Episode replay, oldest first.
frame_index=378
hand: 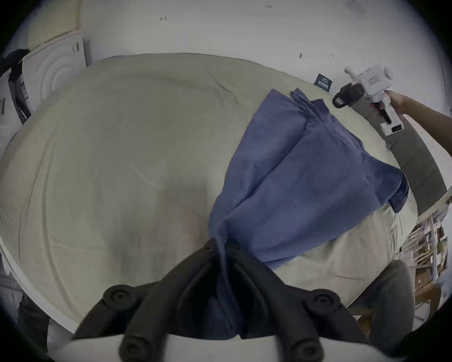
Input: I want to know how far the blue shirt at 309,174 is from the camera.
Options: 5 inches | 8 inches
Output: 8 inches
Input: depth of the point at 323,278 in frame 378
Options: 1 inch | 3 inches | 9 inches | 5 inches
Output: 5 inches
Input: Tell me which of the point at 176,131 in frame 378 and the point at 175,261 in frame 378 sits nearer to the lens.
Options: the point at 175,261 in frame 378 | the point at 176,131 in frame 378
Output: the point at 175,261 in frame 378
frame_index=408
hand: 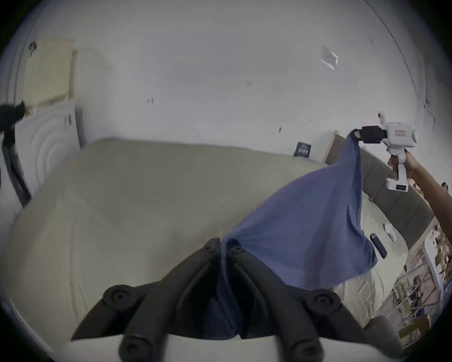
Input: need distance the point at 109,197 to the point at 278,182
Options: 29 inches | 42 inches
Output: 29 inches
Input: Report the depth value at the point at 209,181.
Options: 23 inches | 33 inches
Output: 23 inches
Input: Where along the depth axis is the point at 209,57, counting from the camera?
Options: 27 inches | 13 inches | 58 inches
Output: 27 inches
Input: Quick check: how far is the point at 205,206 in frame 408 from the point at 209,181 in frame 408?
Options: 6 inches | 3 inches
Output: 6 inches
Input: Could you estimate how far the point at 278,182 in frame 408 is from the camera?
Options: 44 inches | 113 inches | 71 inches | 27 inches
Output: 27 inches
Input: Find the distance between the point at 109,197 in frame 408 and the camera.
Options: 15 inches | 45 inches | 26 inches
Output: 15 inches
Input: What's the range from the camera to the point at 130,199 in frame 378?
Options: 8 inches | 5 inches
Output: 5 inches
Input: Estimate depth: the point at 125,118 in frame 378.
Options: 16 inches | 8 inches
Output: 8 inches
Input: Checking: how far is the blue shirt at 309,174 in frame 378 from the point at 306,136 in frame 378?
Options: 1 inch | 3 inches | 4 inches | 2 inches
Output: 4 inches
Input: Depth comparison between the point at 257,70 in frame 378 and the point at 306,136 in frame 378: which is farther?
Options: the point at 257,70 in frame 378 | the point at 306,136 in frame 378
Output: the point at 257,70 in frame 378
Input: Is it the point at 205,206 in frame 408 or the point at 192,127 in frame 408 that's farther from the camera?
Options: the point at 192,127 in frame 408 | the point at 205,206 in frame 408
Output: the point at 192,127 in frame 408
